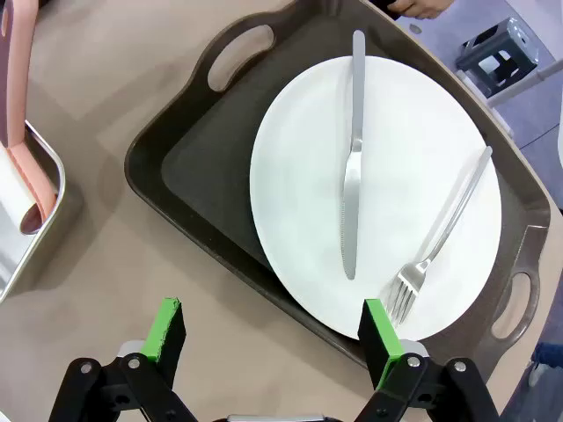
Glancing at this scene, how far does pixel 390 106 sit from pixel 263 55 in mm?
124

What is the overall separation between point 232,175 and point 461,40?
1889 millimetres

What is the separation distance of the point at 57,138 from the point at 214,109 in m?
0.14

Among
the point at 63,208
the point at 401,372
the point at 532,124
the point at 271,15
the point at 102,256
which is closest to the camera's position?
the point at 401,372

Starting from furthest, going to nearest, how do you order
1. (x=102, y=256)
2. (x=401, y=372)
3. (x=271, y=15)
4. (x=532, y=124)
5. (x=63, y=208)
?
(x=532, y=124), (x=271, y=15), (x=102, y=256), (x=63, y=208), (x=401, y=372)

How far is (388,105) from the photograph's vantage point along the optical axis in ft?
0.88

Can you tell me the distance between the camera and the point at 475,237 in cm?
26.9

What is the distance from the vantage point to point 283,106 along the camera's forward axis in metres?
0.24

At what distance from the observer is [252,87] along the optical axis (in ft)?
0.85

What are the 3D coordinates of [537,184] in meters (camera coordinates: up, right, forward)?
(0.040, 0.311, 0.299)

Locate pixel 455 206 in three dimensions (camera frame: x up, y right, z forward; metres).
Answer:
(0.010, 0.163, 0.271)

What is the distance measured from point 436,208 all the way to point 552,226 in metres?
0.25

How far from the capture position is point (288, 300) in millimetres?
228

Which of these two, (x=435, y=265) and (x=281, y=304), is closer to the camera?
(x=281, y=304)

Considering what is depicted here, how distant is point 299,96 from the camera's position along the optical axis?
0.801 ft

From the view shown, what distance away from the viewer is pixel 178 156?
23.7 cm

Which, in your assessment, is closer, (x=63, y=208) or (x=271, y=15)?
(x=63, y=208)

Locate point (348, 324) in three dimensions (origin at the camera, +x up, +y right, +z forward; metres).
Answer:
(-0.081, 0.050, 0.228)

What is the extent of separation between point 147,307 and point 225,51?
229 millimetres

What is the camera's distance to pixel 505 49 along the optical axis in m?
1.17

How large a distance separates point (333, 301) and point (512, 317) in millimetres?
251

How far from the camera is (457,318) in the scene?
251 mm
